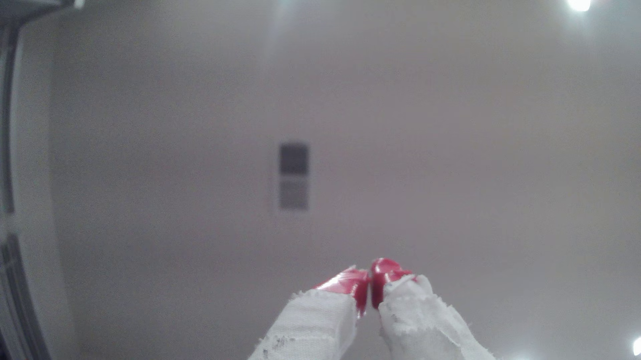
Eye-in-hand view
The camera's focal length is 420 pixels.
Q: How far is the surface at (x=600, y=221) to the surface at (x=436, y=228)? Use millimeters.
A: 606 millimeters
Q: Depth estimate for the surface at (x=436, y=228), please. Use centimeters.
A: 114.7 centimeters
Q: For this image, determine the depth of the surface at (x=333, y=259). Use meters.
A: 1.182 meters
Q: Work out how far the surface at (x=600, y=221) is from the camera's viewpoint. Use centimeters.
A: 111.0 centimeters
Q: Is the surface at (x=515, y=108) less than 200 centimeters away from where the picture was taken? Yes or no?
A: Yes
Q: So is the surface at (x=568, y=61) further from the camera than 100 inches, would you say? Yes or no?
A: No
